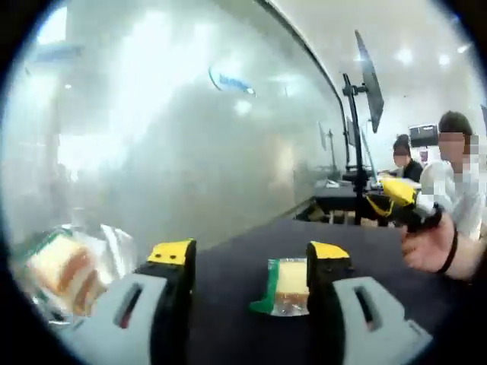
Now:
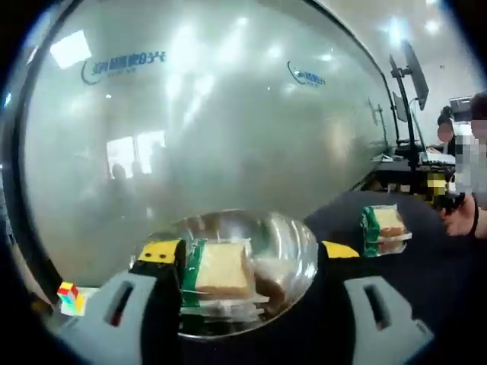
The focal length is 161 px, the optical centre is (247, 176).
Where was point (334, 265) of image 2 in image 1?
on the gripper
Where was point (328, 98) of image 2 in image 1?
[257, 114]
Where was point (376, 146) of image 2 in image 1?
[322, 170]
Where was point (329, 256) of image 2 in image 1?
on the gripper
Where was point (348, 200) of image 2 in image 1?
[269, 230]
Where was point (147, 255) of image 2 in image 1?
on the gripper
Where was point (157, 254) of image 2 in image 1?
on the gripper
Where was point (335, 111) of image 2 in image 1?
[265, 129]
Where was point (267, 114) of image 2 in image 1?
[163, 125]
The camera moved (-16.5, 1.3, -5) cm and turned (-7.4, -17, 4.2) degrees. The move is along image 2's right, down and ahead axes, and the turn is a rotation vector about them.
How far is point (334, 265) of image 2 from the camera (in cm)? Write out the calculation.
In image 1: it moves with the camera, so can't triangulate
Depth by eye ≈ 6.8 cm
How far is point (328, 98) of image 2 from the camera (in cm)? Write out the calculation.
In image 1: (257, 114)
Lens distortion: too large to triangulate
Depth by eye ≈ 58.8 cm
